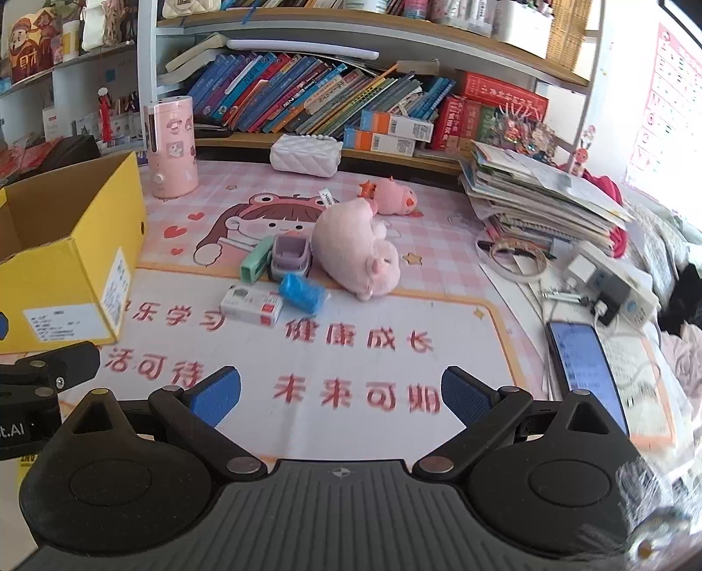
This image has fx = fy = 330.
Of the green case @ 257,259 and the white quilted pouch @ 306,155, the one farther from the camera is the white quilted pouch.
In this photo, of the spot at pixel 141,349 and the small pink plush @ 393,202, the one closer to the camera is the spot at pixel 141,349.
The distance from the camera to the large pink plush pig @ 356,248 comes out to 0.32 meters.
Of the pink canister @ 171,147 and the purple toy truck @ 290,257, the camera is closer to the purple toy truck.
